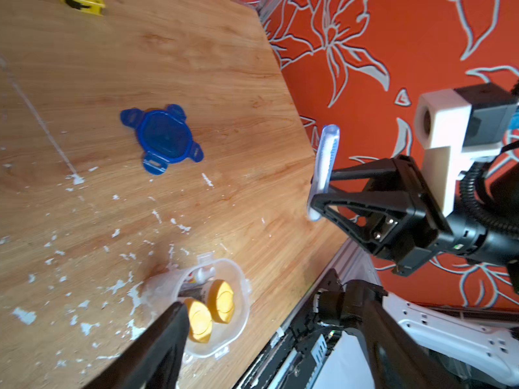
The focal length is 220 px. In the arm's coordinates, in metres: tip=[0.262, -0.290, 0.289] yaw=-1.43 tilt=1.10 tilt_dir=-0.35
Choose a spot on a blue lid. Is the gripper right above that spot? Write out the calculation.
Blue lid: pixel (169, 145)
Going straight down, the gripper lands at: (128, 302)
Offset right in the image ≈ 0.002 m
Offset up in the image ≈ 0.218 m
Image right, in the arm's axes = (cos(yaw), sin(yaw)) = (cos(-1.43), sin(-1.43)) = (0.140, -0.990)
Image up, in the arm's axes = (-sin(yaw), cos(yaw)) = (0.990, 0.140)
Move = offset right × image right + offset up × image up = 0.002 × (0.140, -0.990) + 0.218 × (0.990, 0.140) = (0.216, 0.029) m
Goal = tip + move = (0.262, -0.290) + (0.216, 0.029) = (0.478, -0.261) m
Distance to move = √(0.216² + 0.029²) = 0.218 m
Lined up (within 0.02 m)? 0.218 ≥ 0.02, so no
